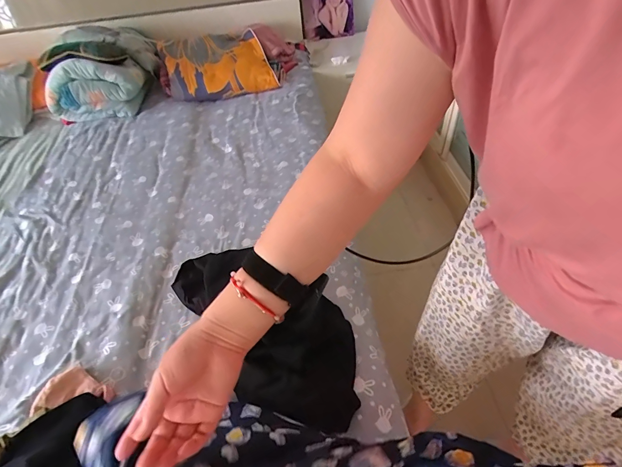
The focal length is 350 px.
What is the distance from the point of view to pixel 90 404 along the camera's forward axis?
2.057ft

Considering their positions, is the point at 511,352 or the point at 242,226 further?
the point at 242,226

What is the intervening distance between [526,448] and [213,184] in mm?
1034

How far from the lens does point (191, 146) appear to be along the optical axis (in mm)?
1323

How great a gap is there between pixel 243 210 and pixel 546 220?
0.860 meters

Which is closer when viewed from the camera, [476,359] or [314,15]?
[476,359]

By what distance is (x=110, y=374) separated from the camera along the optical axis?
700 mm

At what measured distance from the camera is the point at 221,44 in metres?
1.717

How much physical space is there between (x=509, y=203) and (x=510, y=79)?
11.1 centimetres

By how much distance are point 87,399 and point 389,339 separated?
3.141 ft

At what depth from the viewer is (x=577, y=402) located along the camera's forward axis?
519 millimetres

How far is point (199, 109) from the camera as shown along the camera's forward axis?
150.3 cm

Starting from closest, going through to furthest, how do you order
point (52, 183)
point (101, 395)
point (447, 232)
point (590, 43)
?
point (590, 43) < point (101, 395) < point (52, 183) < point (447, 232)

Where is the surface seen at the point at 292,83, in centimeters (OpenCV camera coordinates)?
(-8.1, -67.5, 157.7)

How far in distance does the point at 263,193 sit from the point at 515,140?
89.2 centimetres

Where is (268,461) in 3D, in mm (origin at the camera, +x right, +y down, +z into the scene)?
(-56, 300, 459)

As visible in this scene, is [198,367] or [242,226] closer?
[198,367]

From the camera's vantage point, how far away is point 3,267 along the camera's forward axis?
923mm

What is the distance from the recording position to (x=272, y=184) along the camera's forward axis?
1.107 metres

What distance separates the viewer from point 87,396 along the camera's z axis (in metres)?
0.649

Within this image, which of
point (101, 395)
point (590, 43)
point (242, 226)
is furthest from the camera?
point (242, 226)

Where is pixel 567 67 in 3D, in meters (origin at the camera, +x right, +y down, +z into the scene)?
(0.136, -0.088, 0.186)

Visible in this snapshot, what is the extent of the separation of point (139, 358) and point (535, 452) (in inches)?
32.02
